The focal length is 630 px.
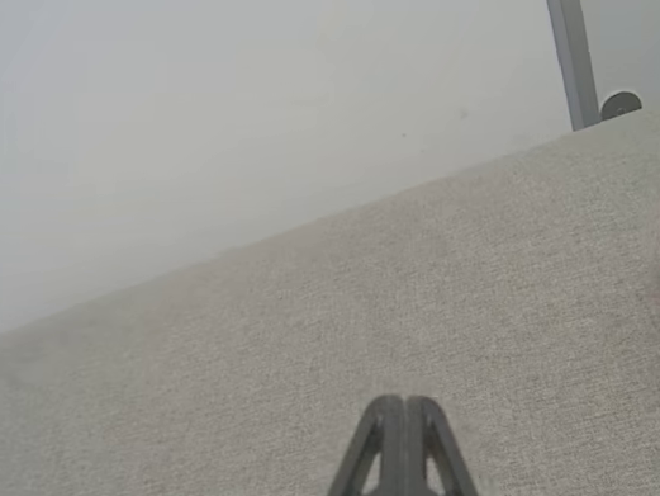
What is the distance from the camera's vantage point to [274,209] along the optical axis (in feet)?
2.396

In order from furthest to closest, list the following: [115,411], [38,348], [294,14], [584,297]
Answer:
[294,14], [38,348], [115,411], [584,297]

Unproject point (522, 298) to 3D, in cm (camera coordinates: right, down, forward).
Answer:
(9.1, 2.4, 29.1)

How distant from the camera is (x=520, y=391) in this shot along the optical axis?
0.248 m

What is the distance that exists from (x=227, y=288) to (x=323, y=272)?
0.075 meters

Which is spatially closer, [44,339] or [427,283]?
[427,283]

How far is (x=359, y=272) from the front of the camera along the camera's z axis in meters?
0.370

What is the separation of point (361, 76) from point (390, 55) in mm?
36

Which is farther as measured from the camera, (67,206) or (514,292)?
(67,206)

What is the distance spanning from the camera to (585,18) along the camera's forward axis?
0.637 metres

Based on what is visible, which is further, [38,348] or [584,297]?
[38,348]

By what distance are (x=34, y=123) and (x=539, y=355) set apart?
619 millimetres

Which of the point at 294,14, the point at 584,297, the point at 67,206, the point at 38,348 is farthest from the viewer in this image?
the point at 67,206

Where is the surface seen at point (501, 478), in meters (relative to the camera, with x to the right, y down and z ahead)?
(0.063, 0.085, 0.221)

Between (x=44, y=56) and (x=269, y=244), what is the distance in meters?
0.348

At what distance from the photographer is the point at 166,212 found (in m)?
0.744

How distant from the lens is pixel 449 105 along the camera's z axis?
25.31 inches

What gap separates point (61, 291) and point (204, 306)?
0.474 meters

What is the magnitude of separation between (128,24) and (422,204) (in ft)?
1.240

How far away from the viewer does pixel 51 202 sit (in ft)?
2.464

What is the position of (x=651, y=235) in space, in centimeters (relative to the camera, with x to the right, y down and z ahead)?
(15.5, -0.6, 29.1)

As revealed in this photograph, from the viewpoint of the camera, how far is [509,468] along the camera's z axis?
223 mm

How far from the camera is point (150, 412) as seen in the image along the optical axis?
34.3 centimetres
